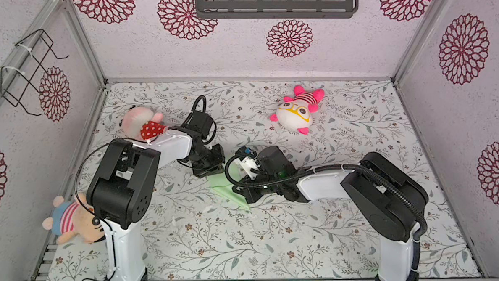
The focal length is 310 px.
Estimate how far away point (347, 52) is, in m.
1.196
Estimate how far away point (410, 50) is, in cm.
116.3
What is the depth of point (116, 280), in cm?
63.0
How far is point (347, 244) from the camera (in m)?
0.847
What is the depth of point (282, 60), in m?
1.233
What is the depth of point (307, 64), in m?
1.242
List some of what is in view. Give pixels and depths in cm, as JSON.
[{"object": "white pink owl plush", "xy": [295, 114], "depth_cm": 102.8}]
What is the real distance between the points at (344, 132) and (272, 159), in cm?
42.5
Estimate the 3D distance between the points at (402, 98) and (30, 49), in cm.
127.3
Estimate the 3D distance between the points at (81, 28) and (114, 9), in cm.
13.9
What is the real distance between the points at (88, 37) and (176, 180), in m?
0.605
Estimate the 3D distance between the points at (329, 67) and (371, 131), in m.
0.321
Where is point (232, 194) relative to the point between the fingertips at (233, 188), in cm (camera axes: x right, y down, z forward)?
-0.2, 1.5, -1.6
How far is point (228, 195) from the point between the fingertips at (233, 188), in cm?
2.9
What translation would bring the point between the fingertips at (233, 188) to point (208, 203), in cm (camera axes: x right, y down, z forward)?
-7.5, 3.8, -1.9
